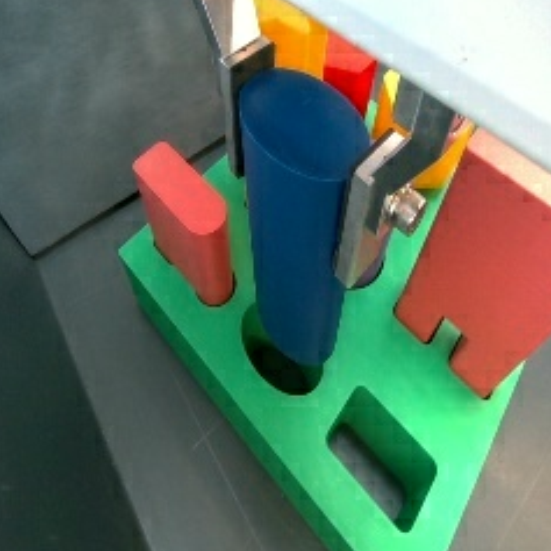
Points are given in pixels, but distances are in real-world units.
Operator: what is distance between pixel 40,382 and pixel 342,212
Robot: Straight line: 0.191 m.
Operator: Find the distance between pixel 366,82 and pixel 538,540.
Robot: I'd say 0.252 m.
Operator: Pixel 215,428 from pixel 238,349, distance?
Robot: I get 0.056 m.
